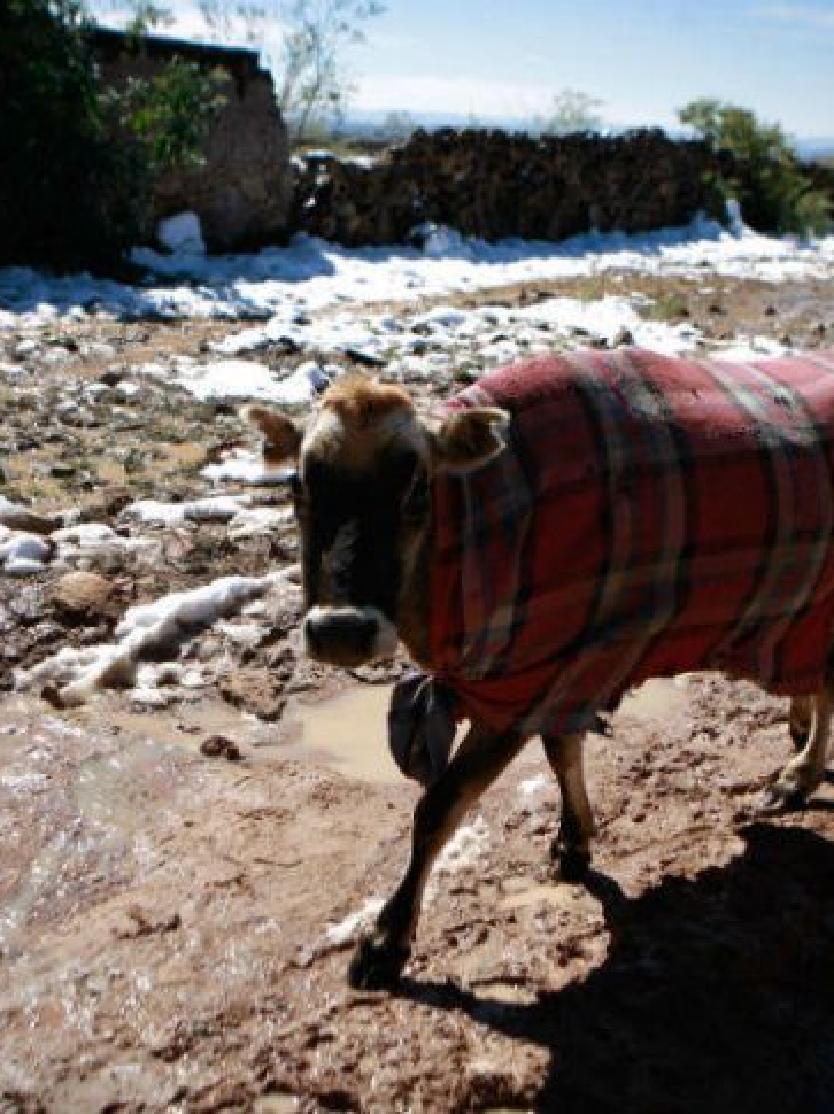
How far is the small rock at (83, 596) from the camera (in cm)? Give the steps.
Opposite edges: (50, 597), (116, 597)
Real size ~ 29.2 cm
Size in pixels = 116 - 50 = 66 px
Focal length ~ 1060 px
Distance = focal length * real size / size in pixels = 1060 * 29.2 / 66 = 469.0 cm
